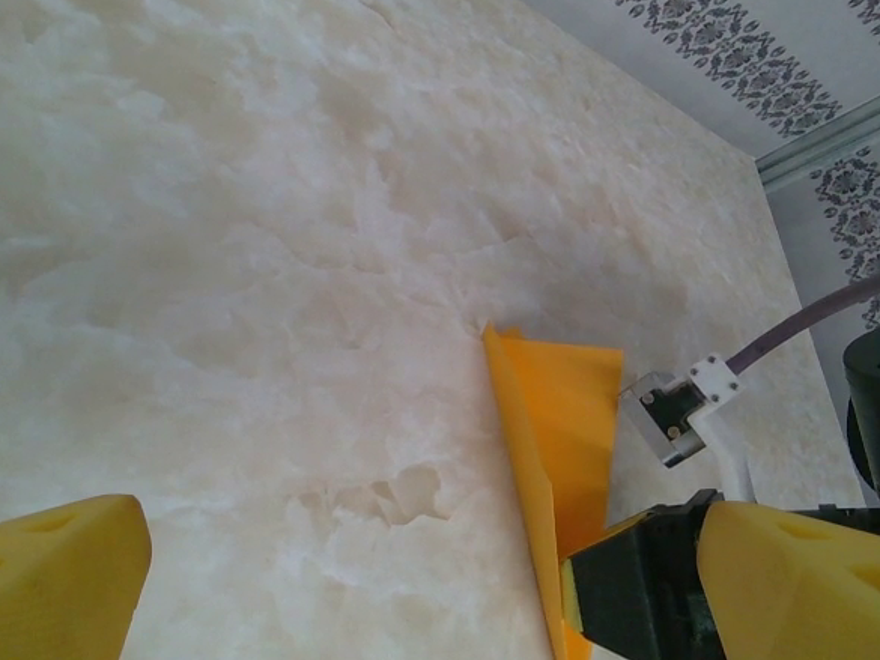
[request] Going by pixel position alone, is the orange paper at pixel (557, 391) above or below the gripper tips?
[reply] above
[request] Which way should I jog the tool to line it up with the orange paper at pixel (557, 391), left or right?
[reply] right
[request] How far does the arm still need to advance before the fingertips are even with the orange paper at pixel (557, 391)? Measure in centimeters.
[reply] 21.1 centimeters
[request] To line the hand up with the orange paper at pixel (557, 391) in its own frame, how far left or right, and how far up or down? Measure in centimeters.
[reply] right: 7.5 centimeters and down: 11.4 centimeters
